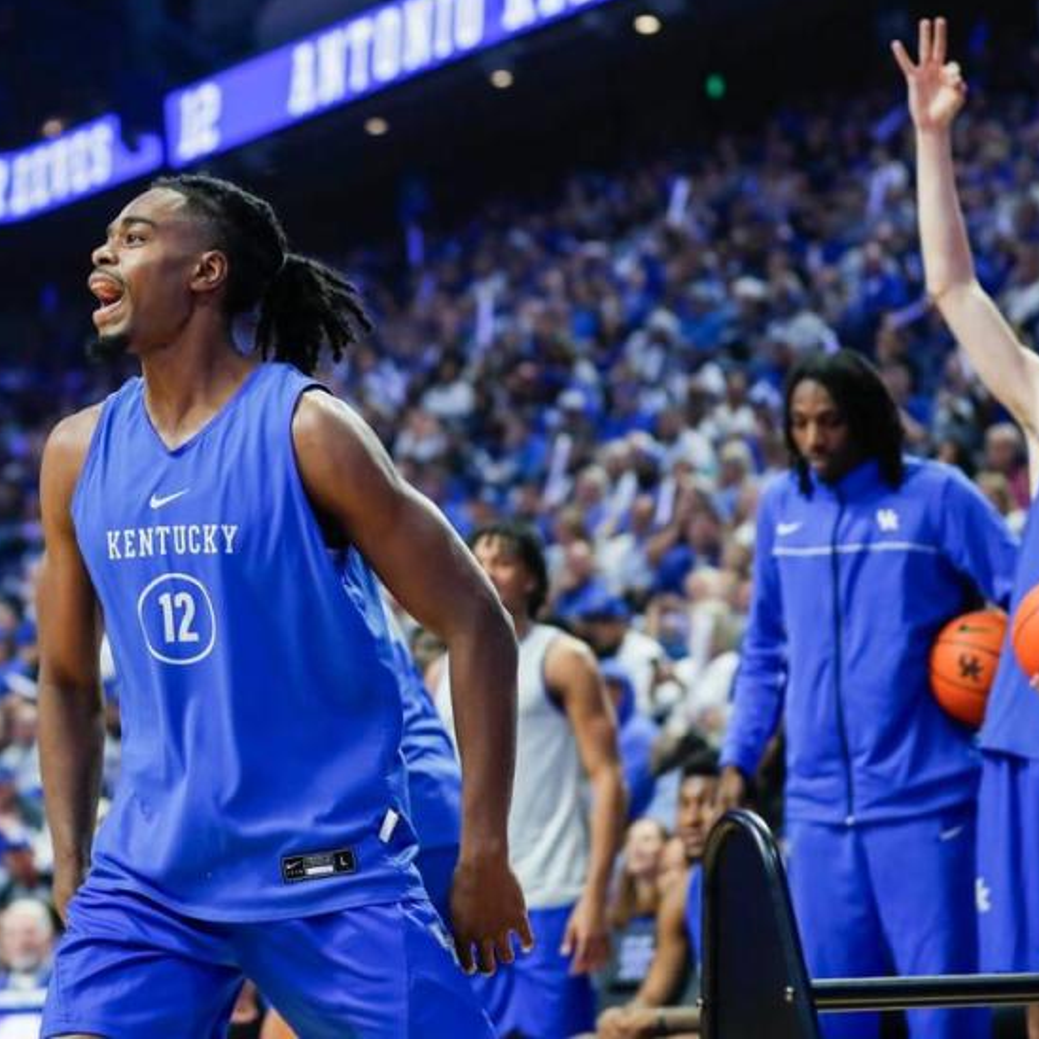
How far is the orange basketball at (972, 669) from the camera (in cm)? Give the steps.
Opposite edges: (995, 608), (964, 726)
Real size ≈ 30.0 cm
Size in the image = sqrt((995 - 964)^2 + (726 - 608)^2) = 122 px
Focal length ≈ 2300 px
Distance from the camera = focal length * real size / size in the image = 2300 * 30.0 / 122 = 565.6 cm
